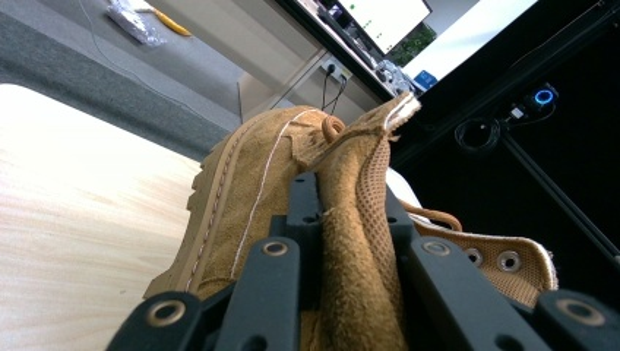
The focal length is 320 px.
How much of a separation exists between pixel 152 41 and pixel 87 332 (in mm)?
1803

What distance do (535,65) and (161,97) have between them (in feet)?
5.05

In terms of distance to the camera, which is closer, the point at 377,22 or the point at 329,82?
the point at 329,82

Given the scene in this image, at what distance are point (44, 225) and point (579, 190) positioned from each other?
1356 mm

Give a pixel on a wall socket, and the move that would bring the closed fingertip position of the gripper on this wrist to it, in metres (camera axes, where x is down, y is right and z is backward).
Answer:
(332, 70), offset (-0.535, 0.107, -1.479)

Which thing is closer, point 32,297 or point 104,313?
point 32,297

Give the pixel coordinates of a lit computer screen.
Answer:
(383,16)

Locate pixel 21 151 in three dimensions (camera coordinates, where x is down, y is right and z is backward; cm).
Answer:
(-2.3, -26.9, -29.3)

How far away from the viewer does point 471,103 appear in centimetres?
126.4

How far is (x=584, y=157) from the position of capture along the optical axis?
3.416ft

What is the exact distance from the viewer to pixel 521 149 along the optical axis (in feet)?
3.82

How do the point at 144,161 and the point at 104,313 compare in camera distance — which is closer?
the point at 104,313

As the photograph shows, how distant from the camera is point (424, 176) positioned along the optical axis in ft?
4.58

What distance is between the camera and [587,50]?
3.486ft

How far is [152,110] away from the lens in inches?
54.93

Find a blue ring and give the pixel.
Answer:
[543,98]

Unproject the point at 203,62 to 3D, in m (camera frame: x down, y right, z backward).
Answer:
(-0.714, -0.662, -1.985)

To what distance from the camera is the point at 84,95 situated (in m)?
1.17

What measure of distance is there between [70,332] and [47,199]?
0.12 metres

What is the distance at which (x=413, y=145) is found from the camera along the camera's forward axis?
1413 mm
